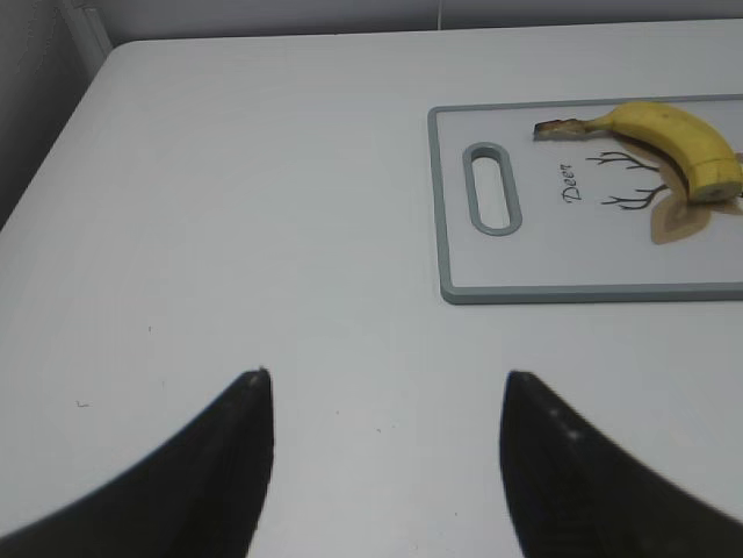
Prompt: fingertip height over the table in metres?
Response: 0.219 m.

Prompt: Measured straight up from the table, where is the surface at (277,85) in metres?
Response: 0.000 m.

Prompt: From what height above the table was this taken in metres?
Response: 0.331 m.

